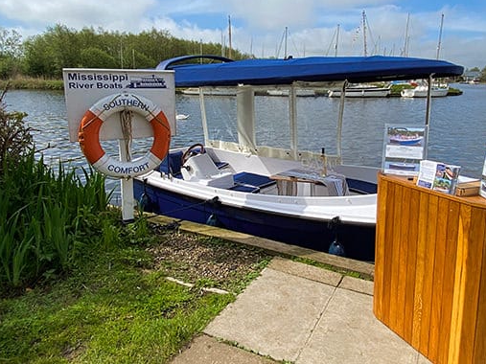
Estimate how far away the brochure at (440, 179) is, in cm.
204.1
